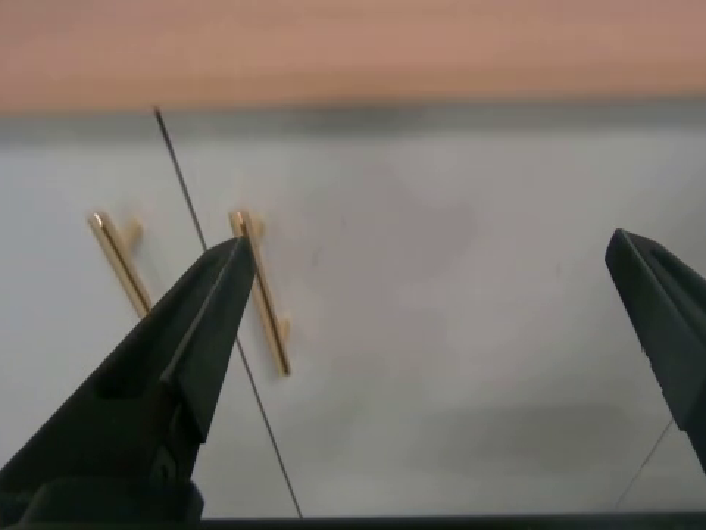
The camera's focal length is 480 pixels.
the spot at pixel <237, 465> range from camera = 51.0 centimetres
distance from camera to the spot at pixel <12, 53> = 23.5 centimetres
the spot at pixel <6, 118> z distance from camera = 24.7 centimetres
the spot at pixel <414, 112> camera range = 23.8 centimetres
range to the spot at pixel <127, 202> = 28.1 centimetres
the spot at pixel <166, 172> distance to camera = 26.7 centimetres
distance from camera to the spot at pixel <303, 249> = 30.2 centimetres
